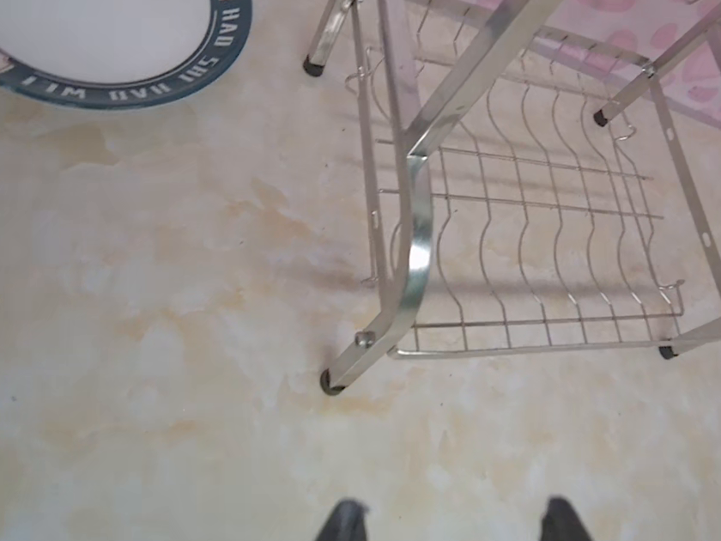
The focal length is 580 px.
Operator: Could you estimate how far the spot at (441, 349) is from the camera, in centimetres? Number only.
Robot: 41.2
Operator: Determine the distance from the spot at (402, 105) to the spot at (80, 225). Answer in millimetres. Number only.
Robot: 204
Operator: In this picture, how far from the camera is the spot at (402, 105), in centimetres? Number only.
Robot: 27.1
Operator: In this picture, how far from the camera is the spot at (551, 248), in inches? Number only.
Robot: 18.9
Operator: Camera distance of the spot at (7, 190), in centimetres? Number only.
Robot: 35.2
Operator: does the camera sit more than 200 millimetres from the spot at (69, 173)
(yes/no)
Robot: yes
